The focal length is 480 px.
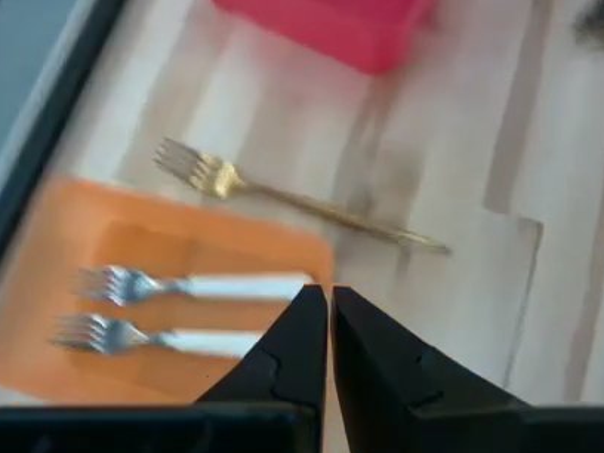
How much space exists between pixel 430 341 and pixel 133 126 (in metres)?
0.27

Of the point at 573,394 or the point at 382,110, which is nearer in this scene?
the point at 573,394

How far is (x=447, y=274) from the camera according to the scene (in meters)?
0.33

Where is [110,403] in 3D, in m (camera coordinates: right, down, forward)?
(-0.130, 0.120, 0.319)

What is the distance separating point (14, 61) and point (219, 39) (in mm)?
1366

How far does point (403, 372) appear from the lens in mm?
67

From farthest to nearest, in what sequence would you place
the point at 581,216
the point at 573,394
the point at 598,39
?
the point at 598,39
the point at 581,216
the point at 573,394

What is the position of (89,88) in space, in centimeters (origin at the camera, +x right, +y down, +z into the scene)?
(-17.4, -11.3, 38.3)

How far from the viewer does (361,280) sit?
0.33m

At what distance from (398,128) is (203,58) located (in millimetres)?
166

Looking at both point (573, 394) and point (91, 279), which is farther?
point (91, 279)

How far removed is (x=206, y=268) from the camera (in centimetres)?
33.9

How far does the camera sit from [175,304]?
33.3cm

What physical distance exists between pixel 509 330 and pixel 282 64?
0.25 metres

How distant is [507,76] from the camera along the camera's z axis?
1.185 ft

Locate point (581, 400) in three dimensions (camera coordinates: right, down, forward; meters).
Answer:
(0.173, 0.108, 0.304)

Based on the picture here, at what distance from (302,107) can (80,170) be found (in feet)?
0.59

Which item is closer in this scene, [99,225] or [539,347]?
[539,347]

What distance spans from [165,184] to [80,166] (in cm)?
7.1

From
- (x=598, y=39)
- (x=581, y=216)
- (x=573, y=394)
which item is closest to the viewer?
(x=573, y=394)

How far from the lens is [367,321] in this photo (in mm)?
85

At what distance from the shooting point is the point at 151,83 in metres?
0.38

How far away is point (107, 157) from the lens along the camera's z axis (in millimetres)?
366
